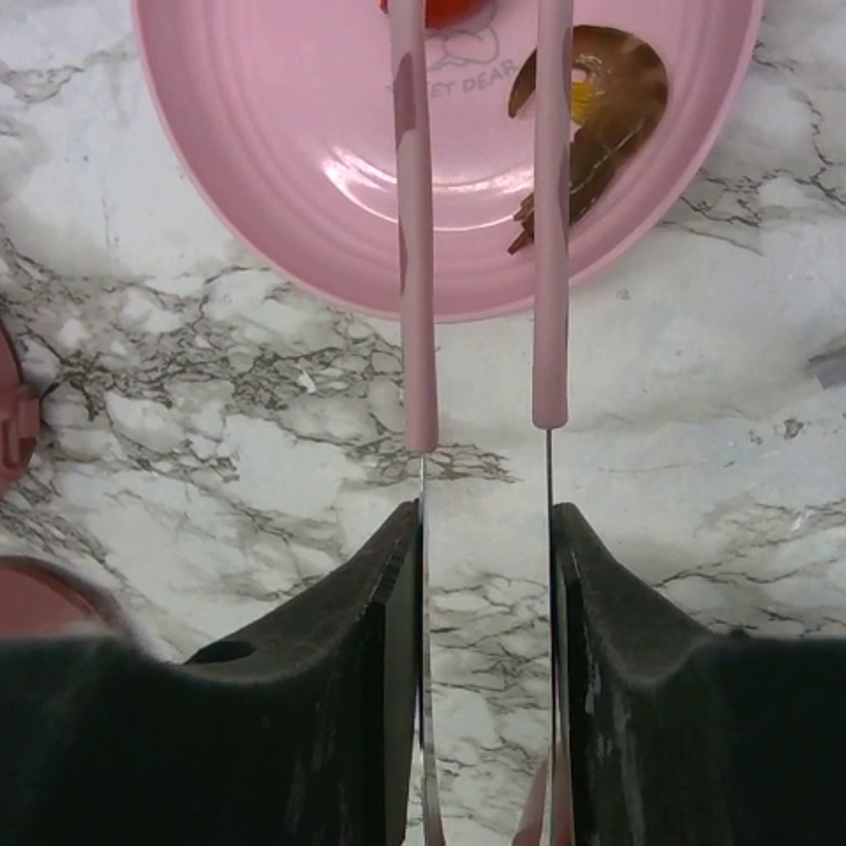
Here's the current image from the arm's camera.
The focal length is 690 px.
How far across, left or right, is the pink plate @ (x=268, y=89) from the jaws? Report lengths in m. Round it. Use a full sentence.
The lateral offset of the pink plate @ (x=268, y=89) from the gripper fingertips is 0.08 m to the left.
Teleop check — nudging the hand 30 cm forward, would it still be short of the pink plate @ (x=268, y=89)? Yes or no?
no
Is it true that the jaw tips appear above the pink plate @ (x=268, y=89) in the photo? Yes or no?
No.
